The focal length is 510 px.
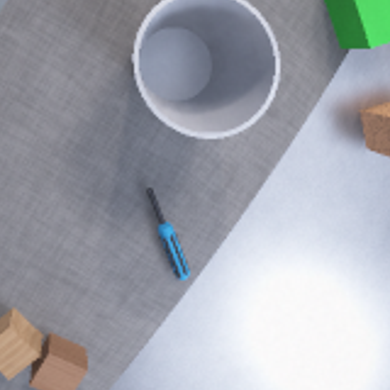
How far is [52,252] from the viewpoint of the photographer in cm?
39.6

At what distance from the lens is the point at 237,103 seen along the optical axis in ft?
1.095

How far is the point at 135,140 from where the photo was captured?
15.39 inches

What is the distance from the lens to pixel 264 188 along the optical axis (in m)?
0.427
